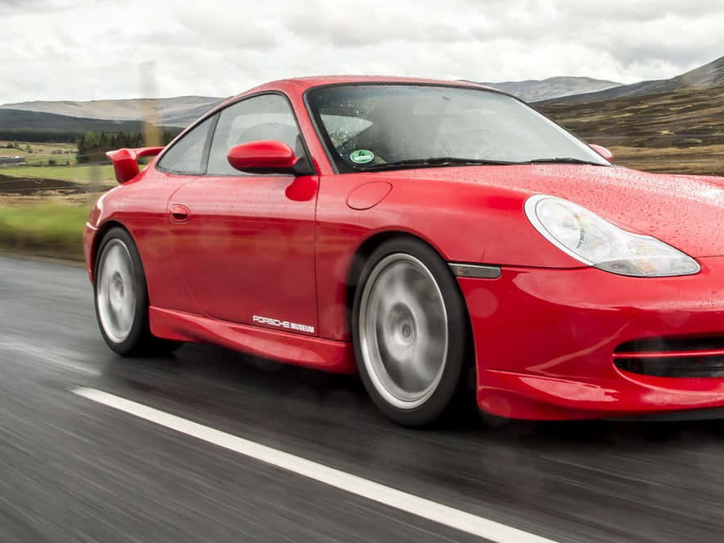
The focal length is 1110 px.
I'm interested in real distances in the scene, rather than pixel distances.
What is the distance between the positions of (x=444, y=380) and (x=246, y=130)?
6.17 ft

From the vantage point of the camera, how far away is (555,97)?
1302cm

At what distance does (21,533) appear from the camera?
2917 millimetres

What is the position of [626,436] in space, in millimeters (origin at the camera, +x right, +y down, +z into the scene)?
(897, 560, 3748)

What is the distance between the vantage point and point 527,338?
3.46 metres

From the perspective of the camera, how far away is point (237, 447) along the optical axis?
12.4 feet

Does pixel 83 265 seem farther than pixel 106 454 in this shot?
Yes

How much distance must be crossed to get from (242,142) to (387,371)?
5.20ft

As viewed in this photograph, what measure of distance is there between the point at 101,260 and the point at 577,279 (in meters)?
3.32

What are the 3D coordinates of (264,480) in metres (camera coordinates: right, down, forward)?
(-0.30, 0.63, 3.37)

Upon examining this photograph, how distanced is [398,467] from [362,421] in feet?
2.18

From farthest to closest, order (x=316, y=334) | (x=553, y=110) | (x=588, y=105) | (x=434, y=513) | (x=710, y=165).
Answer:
(x=588, y=105), (x=553, y=110), (x=710, y=165), (x=316, y=334), (x=434, y=513)

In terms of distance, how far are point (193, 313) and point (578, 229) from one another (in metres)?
2.16

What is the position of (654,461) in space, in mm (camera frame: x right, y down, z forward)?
(913, 593, 3451)

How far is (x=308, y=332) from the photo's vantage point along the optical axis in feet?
14.2

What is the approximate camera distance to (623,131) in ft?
42.0

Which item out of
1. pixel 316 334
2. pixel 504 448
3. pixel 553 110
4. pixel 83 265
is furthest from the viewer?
pixel 553 110

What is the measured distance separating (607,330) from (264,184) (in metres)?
1.82

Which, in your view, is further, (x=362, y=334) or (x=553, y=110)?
(x=553, y=110)

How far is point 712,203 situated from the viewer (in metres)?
4.01

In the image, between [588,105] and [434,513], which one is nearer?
[434,513]

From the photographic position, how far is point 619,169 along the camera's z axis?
465cm

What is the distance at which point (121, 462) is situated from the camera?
363cm
